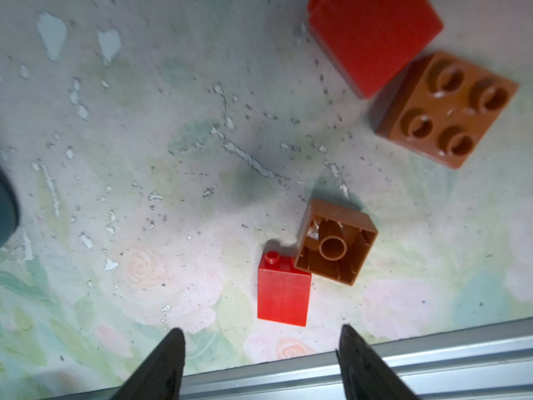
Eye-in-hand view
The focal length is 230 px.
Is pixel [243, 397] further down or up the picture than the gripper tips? Down.
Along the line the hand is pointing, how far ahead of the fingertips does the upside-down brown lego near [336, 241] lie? About 33 millimeters.
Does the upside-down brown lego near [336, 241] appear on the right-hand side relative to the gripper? Yes.
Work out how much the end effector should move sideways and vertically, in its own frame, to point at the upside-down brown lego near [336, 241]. Right: 41 millimeters, up: 22 millimeters.
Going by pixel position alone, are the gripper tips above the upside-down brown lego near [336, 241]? No.
